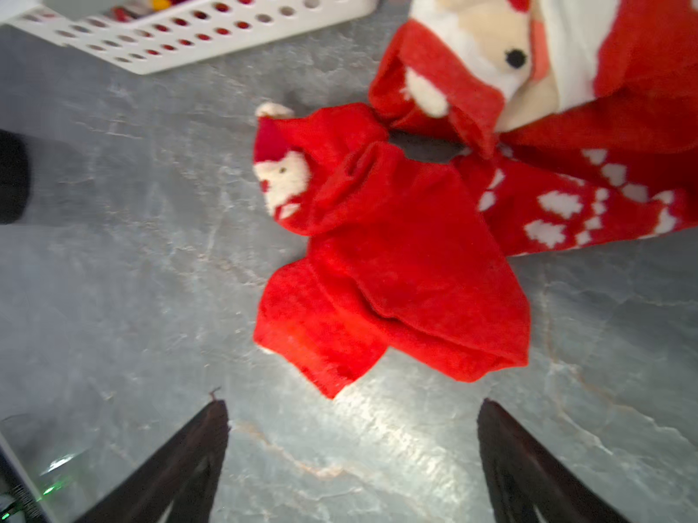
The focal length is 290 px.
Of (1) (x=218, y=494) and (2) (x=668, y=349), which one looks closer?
(2) (x=668, y=349)

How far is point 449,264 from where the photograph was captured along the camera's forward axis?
0.411 ft

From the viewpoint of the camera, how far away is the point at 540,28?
3.99 inches

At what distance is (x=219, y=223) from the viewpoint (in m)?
0.205

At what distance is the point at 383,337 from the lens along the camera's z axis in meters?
0.139

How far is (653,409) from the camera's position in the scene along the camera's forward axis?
0.417 feet

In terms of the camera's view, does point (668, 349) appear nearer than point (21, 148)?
Yes

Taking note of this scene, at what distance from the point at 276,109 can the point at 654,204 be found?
0.583 ft

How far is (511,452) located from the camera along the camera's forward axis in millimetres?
75

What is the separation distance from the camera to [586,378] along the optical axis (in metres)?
0.135

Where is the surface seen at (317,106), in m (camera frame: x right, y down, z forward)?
(-0.019, -0.087, 0.174)

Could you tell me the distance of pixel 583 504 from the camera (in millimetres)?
55

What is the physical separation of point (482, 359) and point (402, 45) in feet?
0.442

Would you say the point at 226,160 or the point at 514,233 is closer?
the point at 514,233

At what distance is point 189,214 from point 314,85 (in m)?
0.124

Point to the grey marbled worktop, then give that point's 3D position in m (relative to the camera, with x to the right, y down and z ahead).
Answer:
(155, 272), at (-0.153, 0.008, 0.231)

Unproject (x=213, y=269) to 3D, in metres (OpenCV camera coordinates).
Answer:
(-0.097, 0.005, 0.209)

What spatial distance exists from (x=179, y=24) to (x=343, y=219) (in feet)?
0.469
